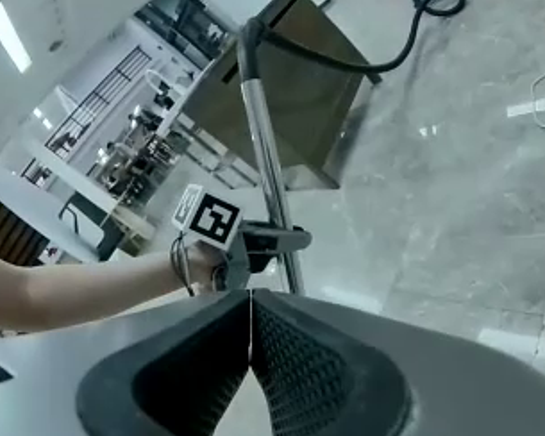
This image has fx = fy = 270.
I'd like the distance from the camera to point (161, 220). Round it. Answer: Somewhere near 3.7 m.
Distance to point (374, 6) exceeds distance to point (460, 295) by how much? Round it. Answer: 1.6 m, approximately.
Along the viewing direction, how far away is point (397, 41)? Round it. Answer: Roughly 1.5 m.
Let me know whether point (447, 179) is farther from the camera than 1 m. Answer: no
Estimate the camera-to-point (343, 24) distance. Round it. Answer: Somewhere near 2.6 m.
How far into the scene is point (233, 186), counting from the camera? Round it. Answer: 2.3 m.
